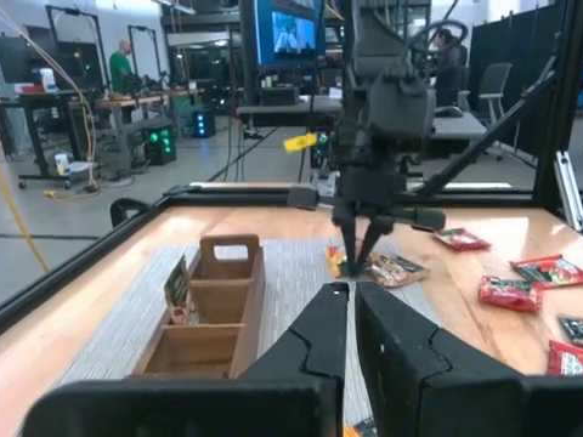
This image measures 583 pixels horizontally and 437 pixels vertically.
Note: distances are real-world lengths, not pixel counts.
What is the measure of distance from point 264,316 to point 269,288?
59 mm

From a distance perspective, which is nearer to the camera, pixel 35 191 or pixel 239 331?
pixel 239 331

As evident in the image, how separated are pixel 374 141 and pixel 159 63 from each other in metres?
4.86

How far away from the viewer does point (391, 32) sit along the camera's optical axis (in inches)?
18.12

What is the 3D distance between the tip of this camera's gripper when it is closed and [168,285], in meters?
0.26

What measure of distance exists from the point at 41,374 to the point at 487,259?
52.9cm

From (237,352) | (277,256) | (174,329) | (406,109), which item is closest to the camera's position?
(237,352)

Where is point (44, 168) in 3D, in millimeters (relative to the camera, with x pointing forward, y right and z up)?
(4206, -2577, 526)

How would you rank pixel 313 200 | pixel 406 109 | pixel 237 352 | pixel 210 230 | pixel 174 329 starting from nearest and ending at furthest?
pixel 237 352 < pixel 174 329 < pixel 406 109 < pixel 313 200 < pixel 210 230

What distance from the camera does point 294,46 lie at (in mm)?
1387

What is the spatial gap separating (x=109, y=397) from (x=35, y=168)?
5423mm

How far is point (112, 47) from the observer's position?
4546 millimetres

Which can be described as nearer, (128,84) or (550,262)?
(550,262)

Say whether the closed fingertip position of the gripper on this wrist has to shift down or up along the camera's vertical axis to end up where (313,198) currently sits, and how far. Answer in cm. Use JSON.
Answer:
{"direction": "up", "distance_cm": 4.3}

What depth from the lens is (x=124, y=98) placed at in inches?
162.88

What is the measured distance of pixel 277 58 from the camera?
4.261ft

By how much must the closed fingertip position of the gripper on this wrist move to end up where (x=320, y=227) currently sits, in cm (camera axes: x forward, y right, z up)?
(55.1, 3.4, 0.5)

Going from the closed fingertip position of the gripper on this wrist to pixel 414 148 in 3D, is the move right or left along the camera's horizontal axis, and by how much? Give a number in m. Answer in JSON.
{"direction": "right", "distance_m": 0.111}

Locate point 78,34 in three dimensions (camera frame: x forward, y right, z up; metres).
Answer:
(4.363, -2.309, 1.998)

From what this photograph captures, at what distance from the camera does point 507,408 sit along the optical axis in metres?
0.04

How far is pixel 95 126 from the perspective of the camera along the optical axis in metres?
4.32

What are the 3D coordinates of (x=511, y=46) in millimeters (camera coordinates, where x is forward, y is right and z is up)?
(4043, 2333, 1819)

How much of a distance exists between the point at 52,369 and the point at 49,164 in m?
4.71

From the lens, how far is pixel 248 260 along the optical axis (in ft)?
1.55

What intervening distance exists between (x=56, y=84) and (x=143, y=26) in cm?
140.8

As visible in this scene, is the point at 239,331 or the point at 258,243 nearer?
the point at 239,331

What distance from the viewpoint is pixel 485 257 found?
529 millimetres
